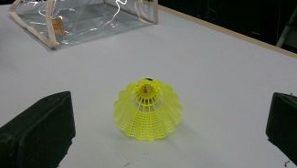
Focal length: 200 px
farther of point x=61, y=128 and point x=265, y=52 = point x=265, y=52
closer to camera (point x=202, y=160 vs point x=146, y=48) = point x=202, y=160
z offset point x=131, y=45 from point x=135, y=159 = 19.0cm
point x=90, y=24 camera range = 43.1cm
